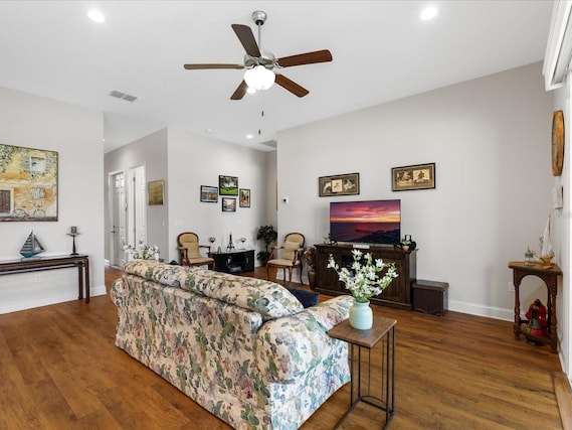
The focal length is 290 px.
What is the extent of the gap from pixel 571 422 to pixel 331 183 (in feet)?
12.5

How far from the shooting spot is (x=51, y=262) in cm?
380

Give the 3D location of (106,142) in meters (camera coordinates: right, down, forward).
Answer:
(-4.10, -1.65, 6.46)

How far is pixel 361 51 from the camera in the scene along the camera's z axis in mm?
3061

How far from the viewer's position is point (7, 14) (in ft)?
7.74

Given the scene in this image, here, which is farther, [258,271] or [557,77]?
[258,271]

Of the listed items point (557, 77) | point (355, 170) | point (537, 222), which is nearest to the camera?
point (557, 77)

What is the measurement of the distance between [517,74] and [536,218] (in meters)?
1.66

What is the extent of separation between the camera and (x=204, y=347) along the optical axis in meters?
1.87

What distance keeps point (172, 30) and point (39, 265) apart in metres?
3.39

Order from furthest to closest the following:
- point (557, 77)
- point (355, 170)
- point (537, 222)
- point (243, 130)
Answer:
point (243, 130) → point (355, 170) → point (537, 222) → point (557, 77)

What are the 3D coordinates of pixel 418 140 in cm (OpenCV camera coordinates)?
(184, -104, 417)

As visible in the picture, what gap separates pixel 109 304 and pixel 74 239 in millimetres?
1165

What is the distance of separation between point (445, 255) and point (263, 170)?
4.80 m

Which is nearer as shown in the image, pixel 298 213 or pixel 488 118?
pixel 488 118

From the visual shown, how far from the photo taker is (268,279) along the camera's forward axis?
5635 millimetres

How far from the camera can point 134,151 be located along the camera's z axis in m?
6.50

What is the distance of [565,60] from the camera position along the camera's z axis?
2.14m

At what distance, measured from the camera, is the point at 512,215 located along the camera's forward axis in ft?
11.6

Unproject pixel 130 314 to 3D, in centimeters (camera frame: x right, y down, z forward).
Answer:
(-140, 89, 257)

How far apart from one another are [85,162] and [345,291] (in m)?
4.53

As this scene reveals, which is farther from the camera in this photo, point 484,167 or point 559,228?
point 484,167

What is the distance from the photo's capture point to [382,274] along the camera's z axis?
4170 millimetres
